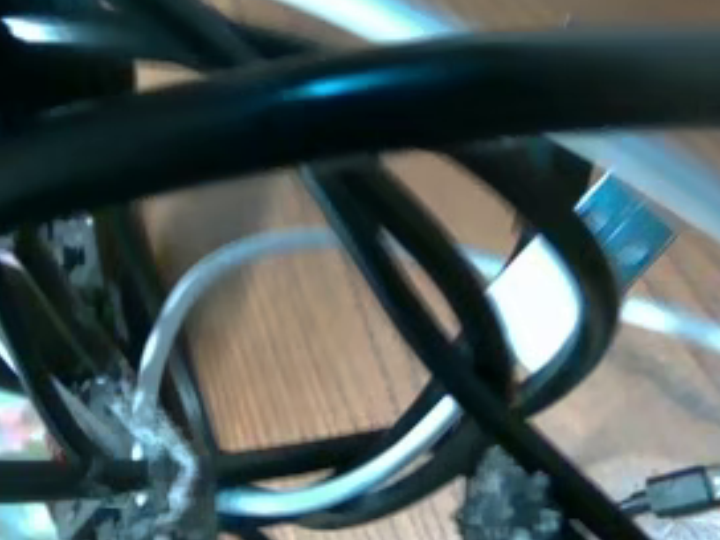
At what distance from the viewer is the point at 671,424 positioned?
24.2 centimetres

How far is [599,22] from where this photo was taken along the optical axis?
1.003 feet

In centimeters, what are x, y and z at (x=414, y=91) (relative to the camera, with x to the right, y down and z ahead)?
(0.3, -1.1, 5.2)

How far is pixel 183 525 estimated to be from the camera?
0.278 ft

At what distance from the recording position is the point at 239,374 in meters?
0.390

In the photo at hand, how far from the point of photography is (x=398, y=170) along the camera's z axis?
0.358 meters

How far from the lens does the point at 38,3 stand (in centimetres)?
7.0

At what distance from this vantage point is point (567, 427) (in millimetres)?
264

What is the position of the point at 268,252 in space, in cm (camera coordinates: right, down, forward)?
(-4.3, -0.8, 40.3)

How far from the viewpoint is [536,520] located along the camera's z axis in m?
0.082

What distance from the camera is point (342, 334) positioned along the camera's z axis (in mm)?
348
